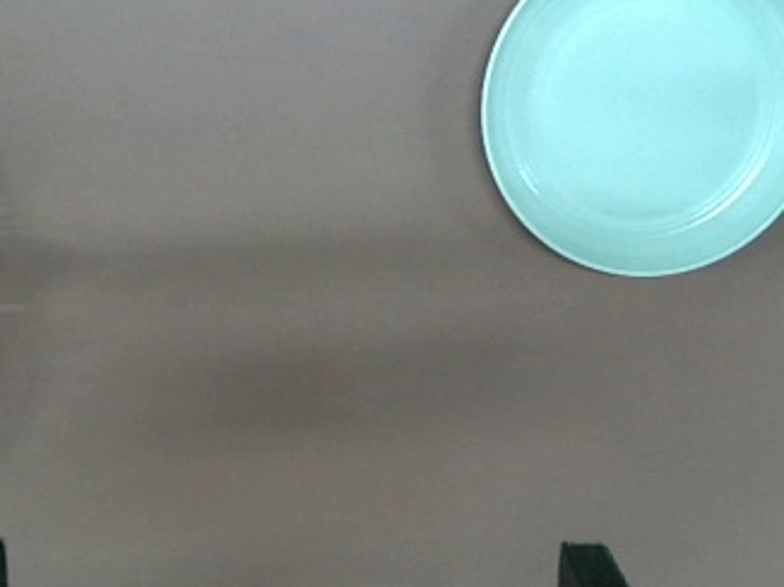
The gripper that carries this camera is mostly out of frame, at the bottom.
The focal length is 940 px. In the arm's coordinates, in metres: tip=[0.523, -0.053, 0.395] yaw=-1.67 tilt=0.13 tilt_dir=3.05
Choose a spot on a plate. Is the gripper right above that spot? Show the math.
Plate: at (655, 99)
Where the gripper would land: (325, 168)
Offset right in the image ≈ 0.192 m
Offset up in the image ≈ 0.037 m
Image right, in the arm's axes = (cos(yaw), sin(yaw)) = (cos(-1.67), sin(-1.67)) = (-0.099, -0.995)
Image up, in the arm's axes = (-sin(yaw), cos(yaw)) = (0.995, -0.099)
Move = offset right · image right + offset up · image up = 0.192 · (-0.099, -0.995) + 0.037 · (0.995, -0.099) = (0.018, -0.195) m
New position = tip + move = (0.523, -0.053) + (0.018, -0.195) = (0.541, -0.248) m
Length of the move = √(0.018² + (-0.195)²) = 0.196 m
Lined up (within 0.02 m)? 0.196 ≥ 0.02, so no
